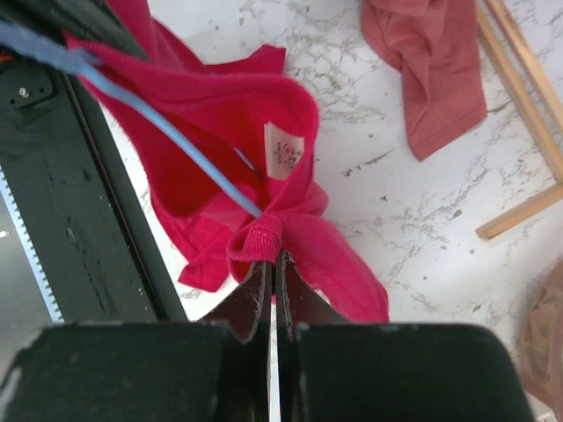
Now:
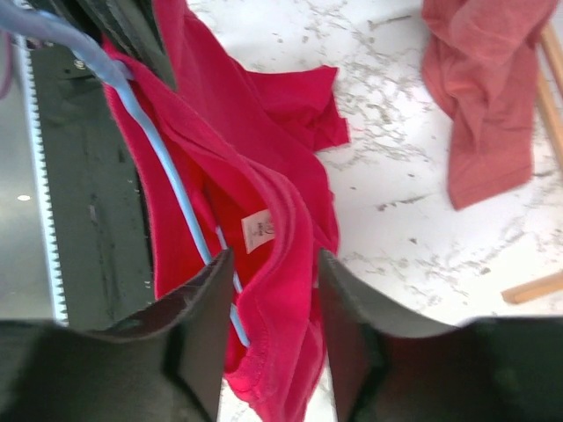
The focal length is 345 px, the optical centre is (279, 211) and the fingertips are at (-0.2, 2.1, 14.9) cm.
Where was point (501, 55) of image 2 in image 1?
[419, 6]
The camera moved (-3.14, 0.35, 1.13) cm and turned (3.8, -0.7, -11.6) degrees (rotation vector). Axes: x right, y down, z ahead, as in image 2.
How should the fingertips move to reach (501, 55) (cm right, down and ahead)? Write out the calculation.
In image 1: (419, 6)
Lens distortion: small
Without the rotation = (419, 6) rotated by (-3.8, 0.7, 11.6) degrees = (454, 66)
Parallax in x = 454 - 501 = -47 px
Pixels from centre = 454 - 279 = 175 px
Depth = (focal length * move right - pixels from centre * move ahead) / parallax = (345 * (-3.14) - 175 * 1.13) / (-47) = (-1083.3 - 197.75) / (-47) = -1281.05 / (-47) = 27.3 cm
Right of the camera: about 17.8 cm
Down from the camera: about -12.5 cm
Offset = (right, down, depth) - fingertips = (17.8, -12.5, 27.3) - (-0.2, 2.1, 14.9) = (18.0, -14.6, 12.4) cm
Between the fingers? no
